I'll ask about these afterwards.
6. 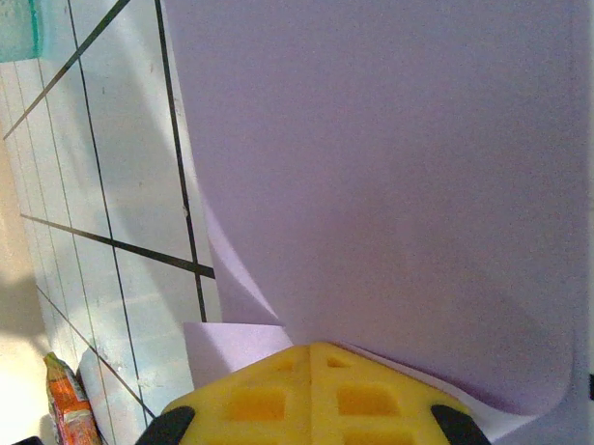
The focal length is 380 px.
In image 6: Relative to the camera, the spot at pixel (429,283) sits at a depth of 6.8 centimeters.
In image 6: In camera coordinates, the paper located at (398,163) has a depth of 6.8 centimeters.
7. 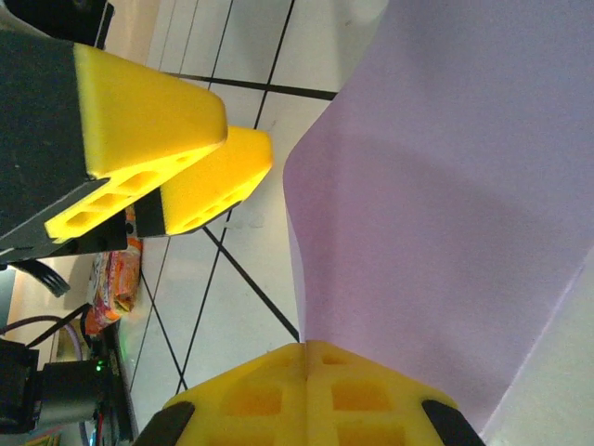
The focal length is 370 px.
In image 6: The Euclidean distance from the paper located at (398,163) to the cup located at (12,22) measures 26.9 centimeters.
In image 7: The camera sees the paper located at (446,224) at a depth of 10.7 centimeters.
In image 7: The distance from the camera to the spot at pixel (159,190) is 16.8 centimeters.
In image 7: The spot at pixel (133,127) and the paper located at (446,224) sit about 9.0 centimeters from each other.
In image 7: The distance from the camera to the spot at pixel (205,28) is 31.9 centimeters.
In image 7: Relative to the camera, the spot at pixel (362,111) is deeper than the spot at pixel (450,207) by 3.7 centimeters.
